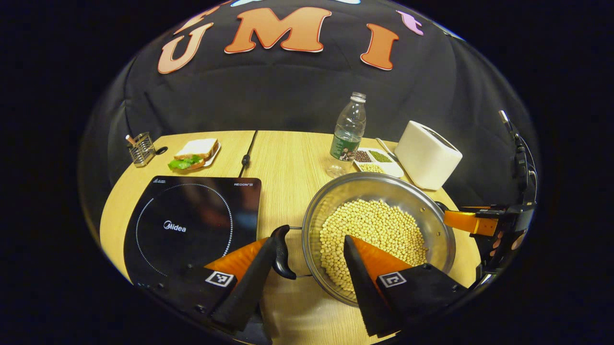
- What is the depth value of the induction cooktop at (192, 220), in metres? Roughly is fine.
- The depth is 0.18 m.
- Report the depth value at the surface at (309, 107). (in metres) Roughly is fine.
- Maybe 0.54 m.
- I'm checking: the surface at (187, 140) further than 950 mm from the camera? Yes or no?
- no
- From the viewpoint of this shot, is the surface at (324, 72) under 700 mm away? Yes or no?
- yes
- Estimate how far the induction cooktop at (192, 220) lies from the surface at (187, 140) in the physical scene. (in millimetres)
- About 469 mm.
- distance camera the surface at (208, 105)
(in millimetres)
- Roughly 475 mm from the viewpoint.
